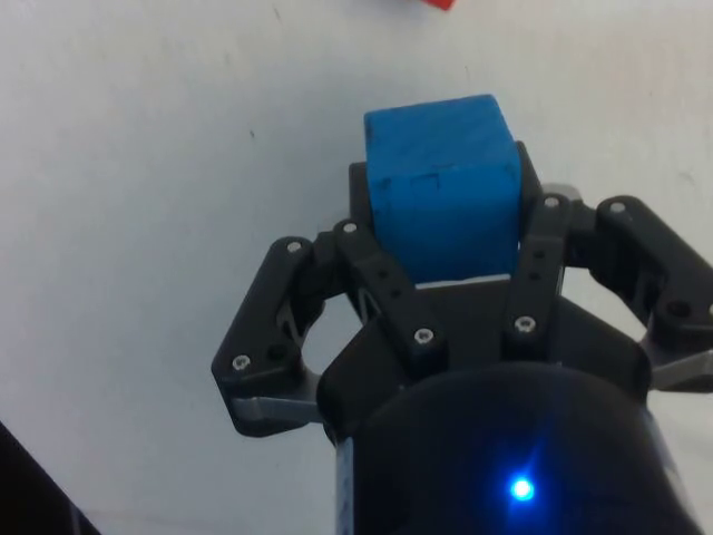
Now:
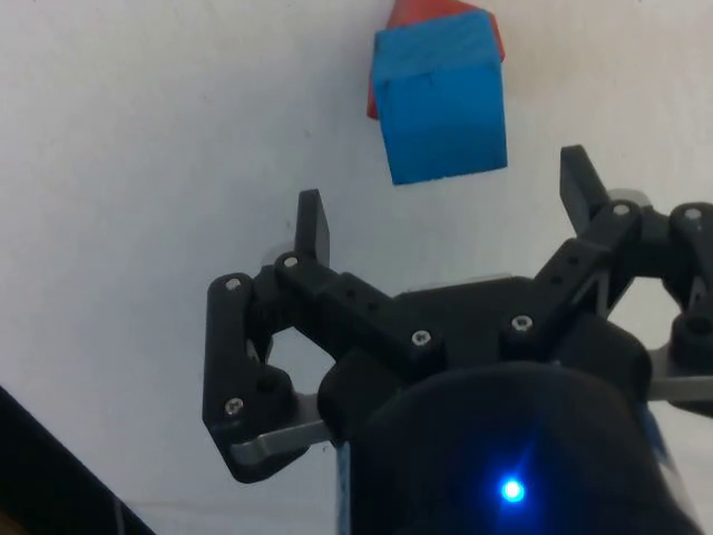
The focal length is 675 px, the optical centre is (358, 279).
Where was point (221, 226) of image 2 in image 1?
[178, 133]
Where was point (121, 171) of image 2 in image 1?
[68, 57]
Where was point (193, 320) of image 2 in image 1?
[141, 251]
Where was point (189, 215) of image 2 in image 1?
[143, 118]
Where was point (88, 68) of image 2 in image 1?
out of view
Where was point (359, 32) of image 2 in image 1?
out of view
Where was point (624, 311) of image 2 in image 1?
hidden
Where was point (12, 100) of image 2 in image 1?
out of view
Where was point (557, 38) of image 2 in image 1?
out of view
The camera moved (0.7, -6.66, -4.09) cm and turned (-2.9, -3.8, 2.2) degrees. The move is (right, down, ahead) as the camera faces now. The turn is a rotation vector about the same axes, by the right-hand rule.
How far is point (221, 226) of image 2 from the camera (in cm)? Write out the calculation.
Same point in image 1: (178, 133)
Lens distortion: small
Corrected for the turn = (178, 133) rotated by (2.9, 3.8, -2.2) degrees = (217, 106)
Shift in y = 106 - 226 = -120 px
Pixels from centre = 106 - 279 = -173 px
Depth = (focal length * move down - pixels from centre * move ahead) / shift = (675 * (-6.66) - (-173) * (-4.09)) / (-120) = (-4495.5 - 707.57) / (-120) = -5203.07 / (-120) = 43.4 cm
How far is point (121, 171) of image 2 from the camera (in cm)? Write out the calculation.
Same point in image 1: (68, 57)
Lens distortion: small
Corrected for the turn = (68, 57) rotated by (2.9, 3.8, -2.2) degrees = (106, 35)
Shift in y = 35 - 171 = -136 px
Pixels from centre = 35 - 279 = -244 px
Depth = (focal length * move down - pixels from centre * move ahead) / shift = (675 * (-6.66) - (-244) * (-4.09)) / (-136) = (-4495.5 - 997.96) / (-136) = -5493.46 / (-136) = 40.4 cm
